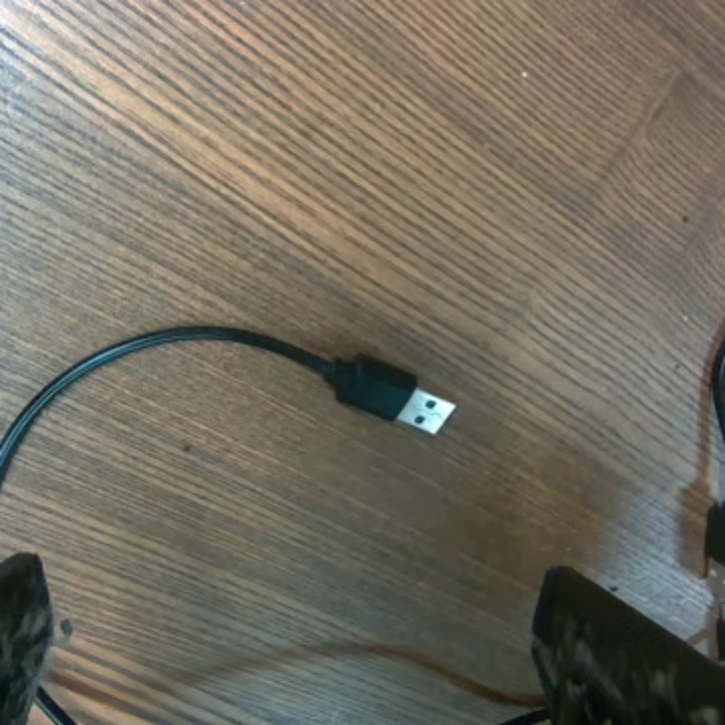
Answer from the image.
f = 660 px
how far to the USB plug near x=373, y=385 from the fingertips
Give it in inches.
Answer: 3.3 inches
